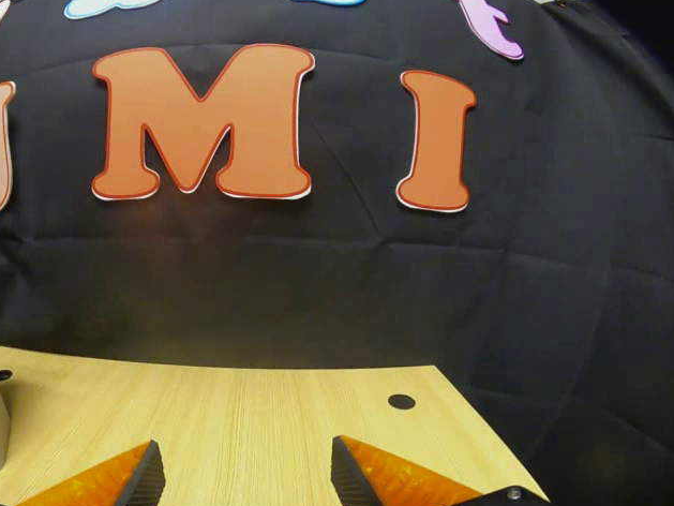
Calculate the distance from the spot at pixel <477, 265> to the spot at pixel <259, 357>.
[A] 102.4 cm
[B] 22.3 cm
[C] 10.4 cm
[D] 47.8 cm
[D] 47.8 cm
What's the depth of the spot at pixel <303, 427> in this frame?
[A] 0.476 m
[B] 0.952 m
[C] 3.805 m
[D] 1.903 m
[A] 0.476 m
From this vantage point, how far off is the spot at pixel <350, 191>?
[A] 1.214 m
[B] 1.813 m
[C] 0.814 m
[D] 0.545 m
[D] 0.545 m
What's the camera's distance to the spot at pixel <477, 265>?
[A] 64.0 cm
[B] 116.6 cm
[A] 64.0 cm
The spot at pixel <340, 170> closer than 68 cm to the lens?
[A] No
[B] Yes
[B] Yes
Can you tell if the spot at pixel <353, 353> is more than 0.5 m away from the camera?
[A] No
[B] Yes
[B] Yes
